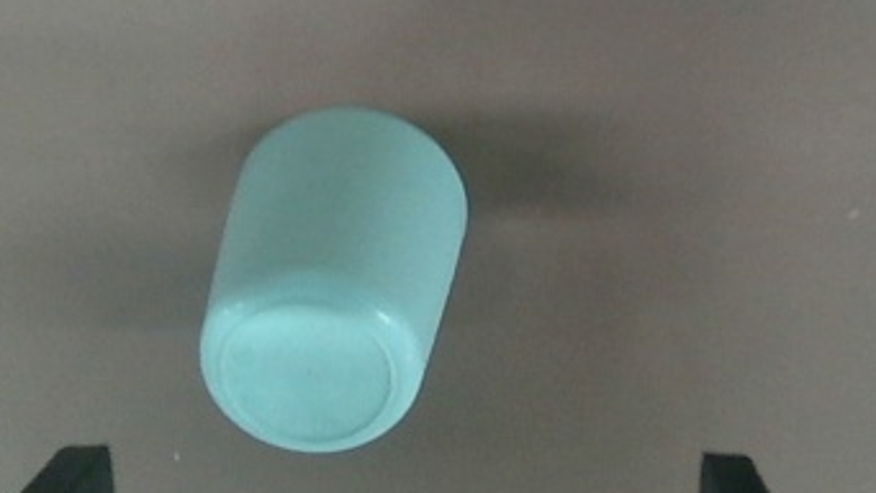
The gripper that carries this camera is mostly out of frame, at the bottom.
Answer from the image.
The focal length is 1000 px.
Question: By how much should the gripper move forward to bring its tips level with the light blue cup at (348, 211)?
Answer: Around 0.105 meters to go.

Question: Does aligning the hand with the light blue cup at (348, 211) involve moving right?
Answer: No.

